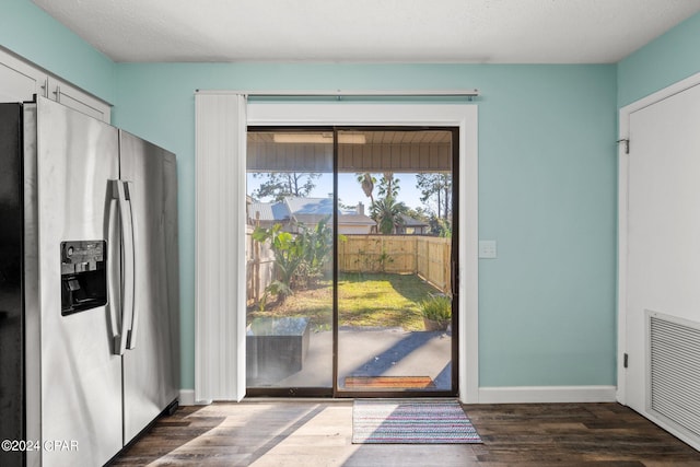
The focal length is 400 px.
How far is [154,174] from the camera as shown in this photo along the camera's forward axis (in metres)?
2.50

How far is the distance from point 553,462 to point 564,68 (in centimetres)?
263

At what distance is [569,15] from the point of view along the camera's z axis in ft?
7.61

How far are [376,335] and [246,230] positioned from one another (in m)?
1.27

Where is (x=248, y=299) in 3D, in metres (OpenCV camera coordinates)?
(-0.76, 0.49, 2.99)

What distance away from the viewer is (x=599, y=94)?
2.94 metres

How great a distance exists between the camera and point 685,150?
240 centimetres

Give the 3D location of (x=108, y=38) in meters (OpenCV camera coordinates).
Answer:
(-1.56, -1.26, 2.57)

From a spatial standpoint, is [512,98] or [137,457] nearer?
[137,457]

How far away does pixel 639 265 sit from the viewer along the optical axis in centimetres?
275

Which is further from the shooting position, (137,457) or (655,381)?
(655,381)

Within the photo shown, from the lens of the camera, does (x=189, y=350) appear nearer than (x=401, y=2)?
No

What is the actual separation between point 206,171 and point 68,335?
1.44 meters

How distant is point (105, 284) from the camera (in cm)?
202

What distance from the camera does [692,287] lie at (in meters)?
2.35

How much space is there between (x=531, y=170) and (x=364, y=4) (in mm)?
1657

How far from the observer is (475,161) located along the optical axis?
2.92 metres

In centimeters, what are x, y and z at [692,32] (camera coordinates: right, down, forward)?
(201, -118, 233)

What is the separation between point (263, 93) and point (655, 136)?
8.77 feet

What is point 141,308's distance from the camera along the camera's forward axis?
7.65 ft

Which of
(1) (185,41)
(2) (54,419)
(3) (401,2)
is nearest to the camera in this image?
(2) (54,419)

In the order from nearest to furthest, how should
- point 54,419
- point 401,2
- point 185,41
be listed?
point 54,419 → point 401,2 → point 185,41

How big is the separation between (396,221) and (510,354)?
1.29 meters
